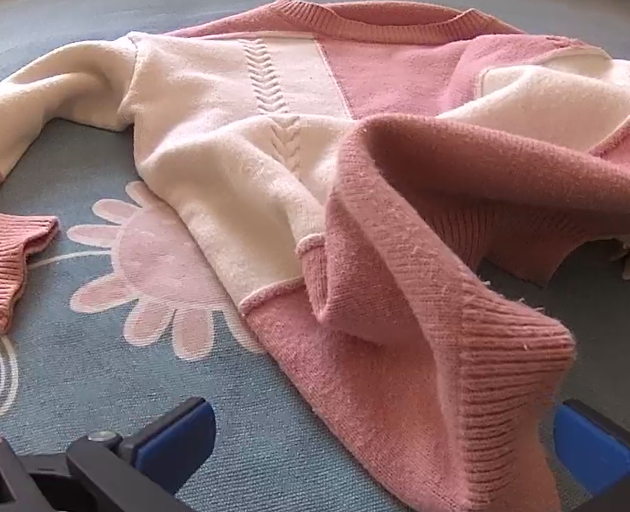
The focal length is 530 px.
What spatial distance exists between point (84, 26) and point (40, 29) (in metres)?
0.054

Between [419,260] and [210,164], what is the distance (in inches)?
5.90

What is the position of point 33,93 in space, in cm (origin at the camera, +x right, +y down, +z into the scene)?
(-18.6, -10.6, 29.4)

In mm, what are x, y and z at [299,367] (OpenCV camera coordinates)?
(-6, 44, 204)

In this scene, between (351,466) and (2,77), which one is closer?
(351,466)

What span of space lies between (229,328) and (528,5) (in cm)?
63.3

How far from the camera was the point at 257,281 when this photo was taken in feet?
0.765

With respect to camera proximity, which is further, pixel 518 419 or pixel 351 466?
pixel 351 466

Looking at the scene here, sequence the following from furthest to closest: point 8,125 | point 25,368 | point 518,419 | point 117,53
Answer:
1. point 117,53
2. point 8,125
3. point 25,368
4. point 518,419

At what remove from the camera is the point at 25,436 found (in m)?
0.178

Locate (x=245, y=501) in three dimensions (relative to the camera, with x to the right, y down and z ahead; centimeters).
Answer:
(-2.7, 8.6, 17.0)

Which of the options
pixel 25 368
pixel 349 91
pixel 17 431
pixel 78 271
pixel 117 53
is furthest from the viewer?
pixel 349 91

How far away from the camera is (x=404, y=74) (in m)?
0.396

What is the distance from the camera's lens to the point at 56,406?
190 mm

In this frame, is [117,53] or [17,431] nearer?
[17,431]

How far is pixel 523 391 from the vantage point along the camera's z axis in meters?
0.141

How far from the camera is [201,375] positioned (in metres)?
0.209

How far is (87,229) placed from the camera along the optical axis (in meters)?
0.262

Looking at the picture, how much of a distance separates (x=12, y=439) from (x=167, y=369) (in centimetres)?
7.5

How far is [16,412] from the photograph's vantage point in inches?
7.31

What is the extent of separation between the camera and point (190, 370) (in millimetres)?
210

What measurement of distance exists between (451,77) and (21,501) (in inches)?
15.78

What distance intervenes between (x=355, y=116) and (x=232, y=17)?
19.1cm
